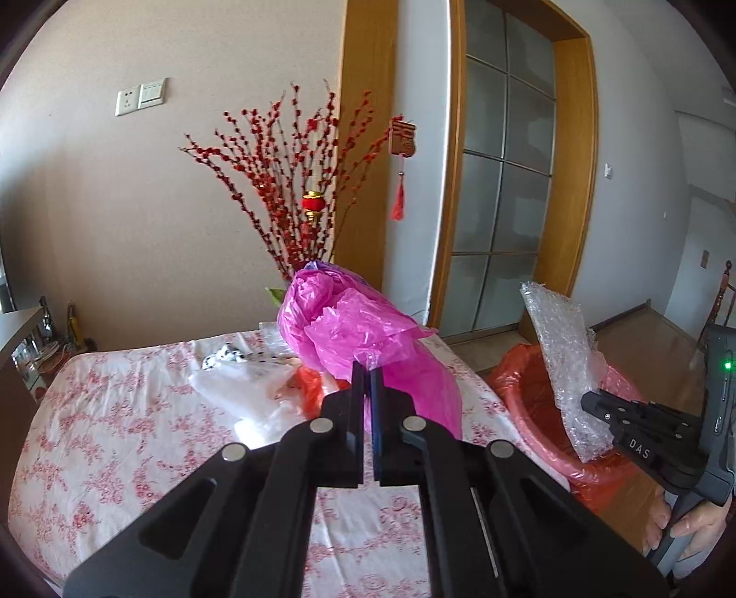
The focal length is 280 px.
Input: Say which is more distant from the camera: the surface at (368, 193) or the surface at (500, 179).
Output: The surface at (500, 179).
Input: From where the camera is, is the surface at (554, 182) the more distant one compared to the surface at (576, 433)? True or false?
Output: True.
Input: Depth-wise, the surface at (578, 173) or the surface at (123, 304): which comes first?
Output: The surface at (123, 304).
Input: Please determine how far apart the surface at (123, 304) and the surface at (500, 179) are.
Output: 1.716 m.
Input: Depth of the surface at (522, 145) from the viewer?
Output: 1.185 m.
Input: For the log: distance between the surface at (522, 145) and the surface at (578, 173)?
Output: 0.363 m.
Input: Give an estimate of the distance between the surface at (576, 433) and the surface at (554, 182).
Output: 1.672 m.
